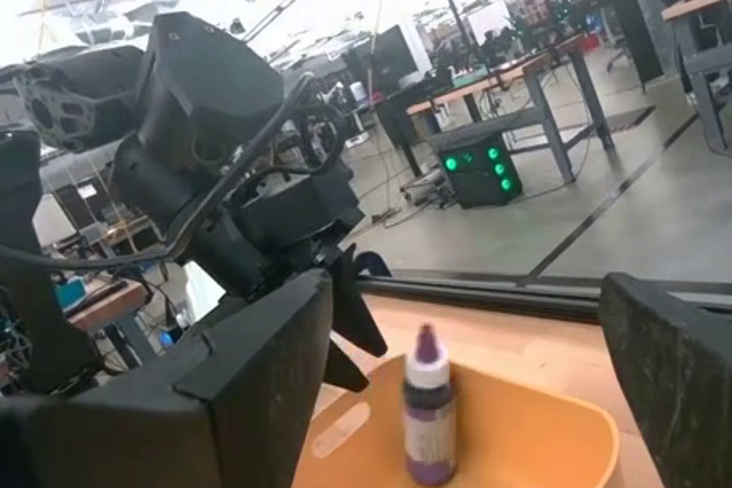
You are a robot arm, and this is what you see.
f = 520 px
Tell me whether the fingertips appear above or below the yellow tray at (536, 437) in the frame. above
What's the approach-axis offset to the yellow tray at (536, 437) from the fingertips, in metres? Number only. 0.136
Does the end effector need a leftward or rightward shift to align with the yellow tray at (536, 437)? right
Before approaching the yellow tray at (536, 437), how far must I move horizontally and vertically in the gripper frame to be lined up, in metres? 0.055 to the right; 0.172 down
